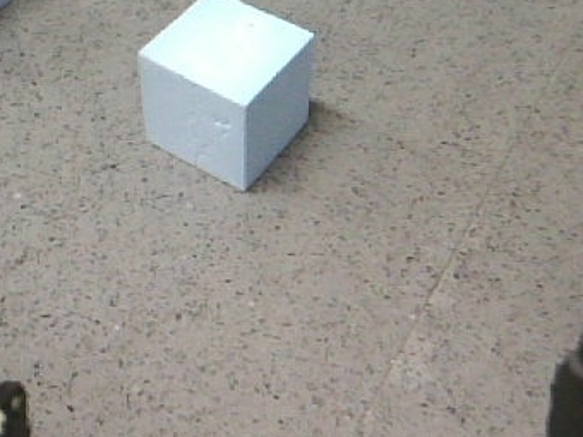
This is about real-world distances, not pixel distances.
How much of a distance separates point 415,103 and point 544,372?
16.3 cm

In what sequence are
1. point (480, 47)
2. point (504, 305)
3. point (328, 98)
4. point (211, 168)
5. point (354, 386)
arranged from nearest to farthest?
point (354, 386) < point (504, 305) < point (211, 168) < point (328, 98) < point (480, 47)

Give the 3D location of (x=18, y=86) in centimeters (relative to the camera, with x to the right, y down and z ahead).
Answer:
(-14.5, -7.0, 44.4)

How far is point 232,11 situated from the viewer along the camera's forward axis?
0.400m

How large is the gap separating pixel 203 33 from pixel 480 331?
18.4cm

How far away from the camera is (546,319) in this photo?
1.227 feet

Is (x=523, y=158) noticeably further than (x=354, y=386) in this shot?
Yes

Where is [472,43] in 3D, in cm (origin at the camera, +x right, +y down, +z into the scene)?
(10.4, -10.1, 48.7)

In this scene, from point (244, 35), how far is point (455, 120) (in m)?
0.127

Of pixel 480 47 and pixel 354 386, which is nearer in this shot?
pixel 354 386

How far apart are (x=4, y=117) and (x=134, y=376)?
166mm

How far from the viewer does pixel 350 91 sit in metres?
0.457

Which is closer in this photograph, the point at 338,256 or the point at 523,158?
the point at 338,256

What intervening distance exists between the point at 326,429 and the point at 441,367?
2.23 inches

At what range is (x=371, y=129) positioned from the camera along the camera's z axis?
440 mm

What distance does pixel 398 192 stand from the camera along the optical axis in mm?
414

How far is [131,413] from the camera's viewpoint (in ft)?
1.100

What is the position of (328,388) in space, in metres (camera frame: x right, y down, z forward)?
(0.015, 0.070, 0.347)

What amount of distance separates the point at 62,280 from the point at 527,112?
0.839ft

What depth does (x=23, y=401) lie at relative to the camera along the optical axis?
10.6 cm

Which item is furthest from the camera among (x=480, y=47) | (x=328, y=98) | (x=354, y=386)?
(x=480, y=47)

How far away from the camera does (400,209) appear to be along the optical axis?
408mm

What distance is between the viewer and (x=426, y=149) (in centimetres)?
43.3
